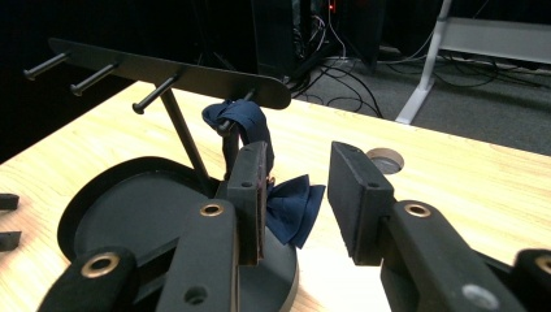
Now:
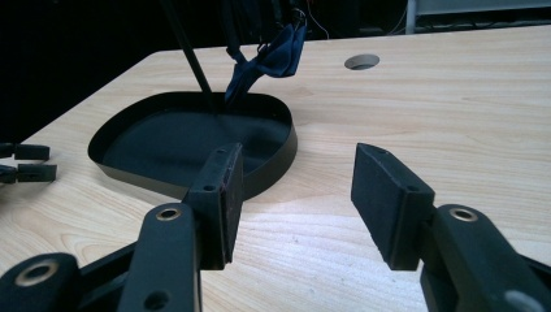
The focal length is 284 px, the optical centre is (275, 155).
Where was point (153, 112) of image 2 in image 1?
[143, 171]
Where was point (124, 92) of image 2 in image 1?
[115, 125]
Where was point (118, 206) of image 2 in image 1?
out of view
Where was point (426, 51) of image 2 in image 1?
[458, 166]
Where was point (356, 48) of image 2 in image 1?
[380, 135]
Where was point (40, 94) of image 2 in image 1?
[30, 84]
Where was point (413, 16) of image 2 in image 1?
[436, 49]
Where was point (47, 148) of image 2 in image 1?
[16, 198]
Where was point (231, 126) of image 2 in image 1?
hidden
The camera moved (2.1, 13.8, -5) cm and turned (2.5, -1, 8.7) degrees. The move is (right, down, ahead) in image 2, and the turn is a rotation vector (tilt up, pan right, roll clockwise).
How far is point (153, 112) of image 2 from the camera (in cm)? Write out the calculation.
In image 1: (143, 171)
Lens distortion: small
With the camera's turn undone = (143, 171) rotated by (-2.5, 1, -8.7) degrees = (153, 203)
Shift in y = 203 - 112 = 91 px
Pixels from centre = 203 - 155 = 48 px
Depth = (focal length * move down - pixels from centre * move ahead) / shift = (284 * 13.8 - 48 * (-5)) / 91 = (3919.2 - (-240)) / 91 = 4159.2 / 91 = 45.7 cm
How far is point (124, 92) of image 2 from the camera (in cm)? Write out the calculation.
In image 1: (115, 125)
Lens distortion: small
With the camera's turn undone = (115, 125) rotated by (-2.5, 1, -8.7) degrees = (120, 162)
Shift in y = 162 - 92 = 70 px
Pixels from centre = 162 - 155 = 7 px
Depth = (focal length * move down - pixels from centre * move ahead) / shift = (284 * 13.8 - 7 * (-5)) / 70 = (3919.2 - (-35)) / 70 = 3954.2 / 70 = 56.5 cm
